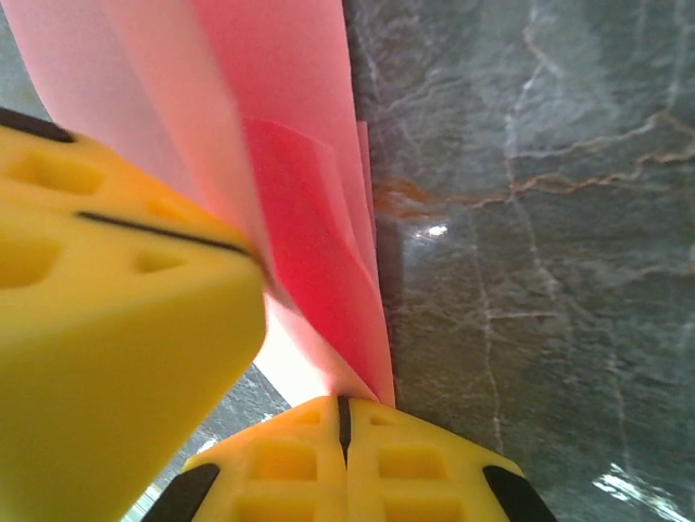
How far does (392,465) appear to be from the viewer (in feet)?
0.232

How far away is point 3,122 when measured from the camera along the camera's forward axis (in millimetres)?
61

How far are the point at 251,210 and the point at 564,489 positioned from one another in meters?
0.071

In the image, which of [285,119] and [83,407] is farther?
[285,119]

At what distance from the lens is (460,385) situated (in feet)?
0.238

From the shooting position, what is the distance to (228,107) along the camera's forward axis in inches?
2.78

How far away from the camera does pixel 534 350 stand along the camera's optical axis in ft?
0.203

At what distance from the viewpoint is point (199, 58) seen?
7.0 cm

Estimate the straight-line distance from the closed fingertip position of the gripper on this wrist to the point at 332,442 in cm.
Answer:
2.4

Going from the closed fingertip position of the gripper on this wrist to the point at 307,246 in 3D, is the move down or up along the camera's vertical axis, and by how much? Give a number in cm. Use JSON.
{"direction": "up", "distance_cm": 3.7}

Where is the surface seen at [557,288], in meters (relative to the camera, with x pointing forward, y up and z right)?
(0.056, -0.004, 0.027)

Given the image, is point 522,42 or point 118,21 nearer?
point 522,42

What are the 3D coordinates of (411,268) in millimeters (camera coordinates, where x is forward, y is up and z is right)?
(68, -2, 9)

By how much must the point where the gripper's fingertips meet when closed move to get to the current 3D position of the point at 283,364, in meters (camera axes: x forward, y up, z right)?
(0.002, 0.011, -0.016)

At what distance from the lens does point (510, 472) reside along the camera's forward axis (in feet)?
0.202

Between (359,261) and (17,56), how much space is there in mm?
108

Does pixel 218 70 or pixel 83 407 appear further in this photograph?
pixel 218 70

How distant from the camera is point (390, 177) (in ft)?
0.206

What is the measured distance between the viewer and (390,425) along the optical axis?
3.01 inches

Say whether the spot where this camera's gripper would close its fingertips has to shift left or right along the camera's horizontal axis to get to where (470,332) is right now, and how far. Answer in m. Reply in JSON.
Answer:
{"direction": "right", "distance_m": 0.018}

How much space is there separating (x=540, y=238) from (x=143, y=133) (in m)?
0.082

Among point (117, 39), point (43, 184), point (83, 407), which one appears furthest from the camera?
point (117, 39)

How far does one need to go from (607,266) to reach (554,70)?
0.079ft

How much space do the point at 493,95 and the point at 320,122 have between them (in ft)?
0.081

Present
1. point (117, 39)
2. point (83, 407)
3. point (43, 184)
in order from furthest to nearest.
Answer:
point (117, 39), point (43, 184), point (83, 407)

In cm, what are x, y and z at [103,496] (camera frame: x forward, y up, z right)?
(4.4, -2.5, -2.6)
